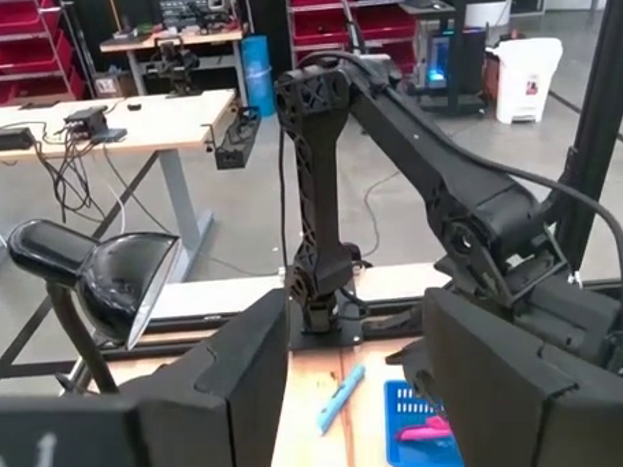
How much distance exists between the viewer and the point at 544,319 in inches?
12.96

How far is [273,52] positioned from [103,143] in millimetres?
2898

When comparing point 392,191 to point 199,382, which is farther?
point 392,191

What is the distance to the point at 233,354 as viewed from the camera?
7.1cm

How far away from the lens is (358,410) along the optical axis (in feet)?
1.975

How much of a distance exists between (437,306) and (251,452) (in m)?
0.049

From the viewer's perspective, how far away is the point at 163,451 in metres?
0.039

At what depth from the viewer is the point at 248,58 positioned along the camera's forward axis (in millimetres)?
4073

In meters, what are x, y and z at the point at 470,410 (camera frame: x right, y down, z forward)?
(0.029, 0.033, 0.081)

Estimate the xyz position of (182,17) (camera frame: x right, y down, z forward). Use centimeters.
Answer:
(-118.7, -199.7, 409.6)

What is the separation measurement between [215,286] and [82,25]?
14.620ft

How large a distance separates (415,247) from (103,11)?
12.459ft

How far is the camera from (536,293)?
0.338 meters

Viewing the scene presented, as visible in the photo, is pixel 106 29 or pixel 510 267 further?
pixel 106 29

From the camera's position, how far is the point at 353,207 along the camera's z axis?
9.175 ft

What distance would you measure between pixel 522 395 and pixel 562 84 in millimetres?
5138

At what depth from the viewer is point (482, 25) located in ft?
12.183

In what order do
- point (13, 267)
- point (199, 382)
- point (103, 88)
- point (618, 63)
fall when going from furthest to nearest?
point (103, 88), point (13, 267), point (618, 63), point (199, 382)

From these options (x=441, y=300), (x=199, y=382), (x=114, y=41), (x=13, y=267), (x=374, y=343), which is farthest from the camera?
(x=114, y=41)

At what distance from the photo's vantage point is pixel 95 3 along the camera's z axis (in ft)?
13.668

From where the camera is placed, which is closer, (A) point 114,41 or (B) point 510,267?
(B) point 510,267

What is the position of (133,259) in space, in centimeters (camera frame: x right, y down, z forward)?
(-17.6, 2.6, 44.2)

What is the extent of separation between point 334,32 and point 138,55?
1816 mm
